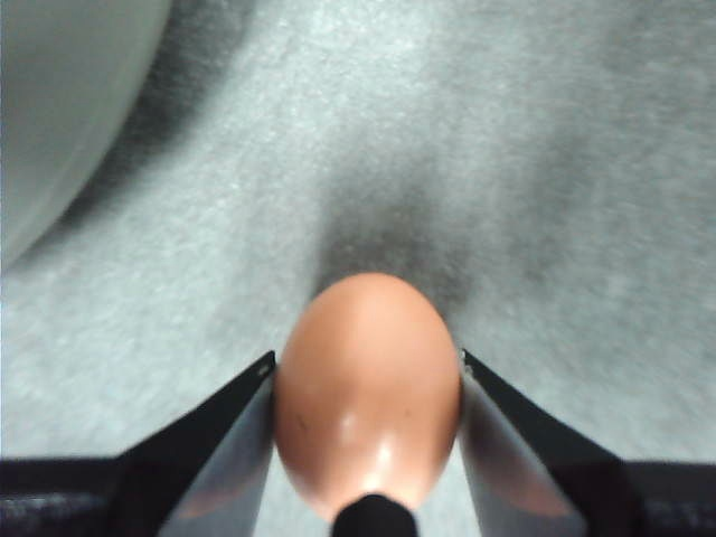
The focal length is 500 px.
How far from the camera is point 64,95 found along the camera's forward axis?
97mm

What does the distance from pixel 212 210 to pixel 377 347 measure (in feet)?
0.235

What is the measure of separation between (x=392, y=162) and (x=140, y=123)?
73 millimetres

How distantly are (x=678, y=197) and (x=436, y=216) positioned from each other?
0.061 meters

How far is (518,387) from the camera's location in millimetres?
139

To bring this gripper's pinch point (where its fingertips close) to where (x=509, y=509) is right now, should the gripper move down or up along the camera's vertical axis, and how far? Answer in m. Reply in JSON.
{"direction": "down", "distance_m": 0.019}

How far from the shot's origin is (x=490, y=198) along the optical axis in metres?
0.135

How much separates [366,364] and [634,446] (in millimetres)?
87

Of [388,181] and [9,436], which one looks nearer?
[388,181]

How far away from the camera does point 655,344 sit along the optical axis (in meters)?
0.134

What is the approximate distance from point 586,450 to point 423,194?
0.076 metres

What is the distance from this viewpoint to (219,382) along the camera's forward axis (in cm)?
15.1

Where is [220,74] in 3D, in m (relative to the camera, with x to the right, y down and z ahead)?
(-0.040, -0.053, 0.140)

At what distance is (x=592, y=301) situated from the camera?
135 millimetres

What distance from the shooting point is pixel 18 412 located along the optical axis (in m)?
0.161

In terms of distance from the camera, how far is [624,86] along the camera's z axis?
5.03 inches

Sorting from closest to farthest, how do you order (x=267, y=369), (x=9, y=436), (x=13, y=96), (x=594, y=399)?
(x=13, y=96) < (x=267, y=369) < (x=594, y=399) < (x=9, y=436)

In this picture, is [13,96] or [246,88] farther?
[246,88]

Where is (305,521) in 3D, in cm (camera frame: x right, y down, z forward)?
(-1.8, 7.6, 15.1)

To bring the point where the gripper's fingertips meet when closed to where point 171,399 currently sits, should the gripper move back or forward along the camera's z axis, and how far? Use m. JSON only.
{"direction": "forward", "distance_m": 0.020}

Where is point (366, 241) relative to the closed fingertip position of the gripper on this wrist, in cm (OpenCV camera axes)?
(0.0, -3.3, 0.7)

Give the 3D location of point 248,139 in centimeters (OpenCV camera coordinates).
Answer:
(-3.3, -3.6, 14.2)

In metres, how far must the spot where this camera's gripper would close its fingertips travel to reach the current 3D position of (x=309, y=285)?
0.028

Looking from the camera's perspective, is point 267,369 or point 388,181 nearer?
point 267,369

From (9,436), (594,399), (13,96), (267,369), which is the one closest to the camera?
(13,96)

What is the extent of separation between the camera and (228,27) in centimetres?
13.9

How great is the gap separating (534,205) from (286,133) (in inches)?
2.75
